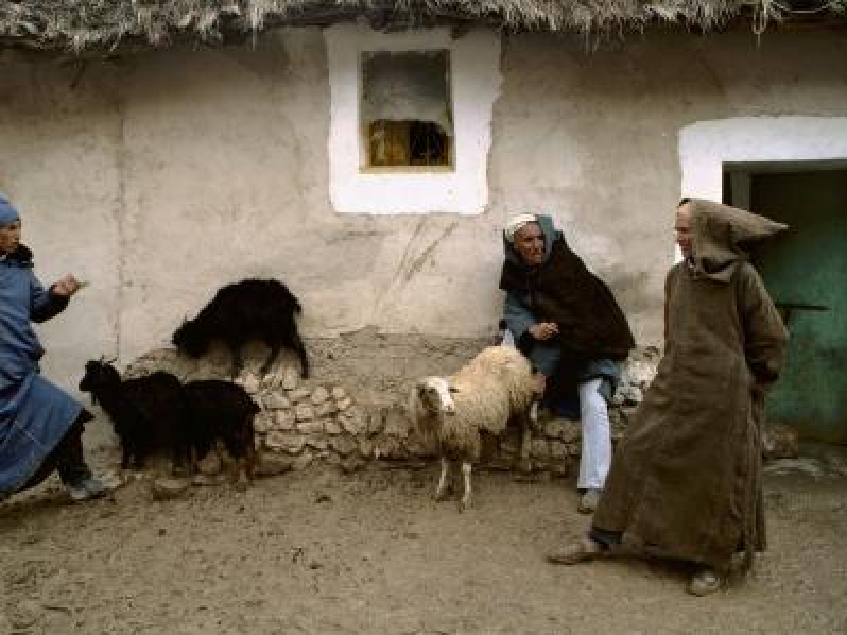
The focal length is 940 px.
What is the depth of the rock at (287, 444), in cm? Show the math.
Opposite edges: (264, 440), (305, 445)
Physical size ≈ 27.4 cm
Size in pixels = √((305 − 264)² + (445 − 440)²) = 41 px
Depth = focal length × physical size / size in pixels = 940 × 27.4 / 41 = 628.2 cm
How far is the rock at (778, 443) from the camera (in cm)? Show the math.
Opposite edges: (762, 441), (798, 441)
Physical size ≈ 24.9 cm
Size in pixels = 798 − 762 = 36 px
Depth = focal length × physical size / size in pixels = 940 × 24.9 / 36 = 650.2 cm
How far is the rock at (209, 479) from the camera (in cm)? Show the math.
Opposite edges: (192, 480), (230, 480)
Physical size ≈ 24.0 cm
Size in pixels = 230 − 192 = 38 px
Depth = focal length × physical size / size in pixels = 940 × 24.0 / 38 = 593.7 cm
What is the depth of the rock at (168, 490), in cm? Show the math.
Opposite edges: (150, 489), (190, 489)
Physical size ≈ 25.1 cm
Size in pixels = 190 − 150 = 40 px
Depth = focal length × physical size / size in pixels = 940 × 25.1 / 40 = 589.9 cm
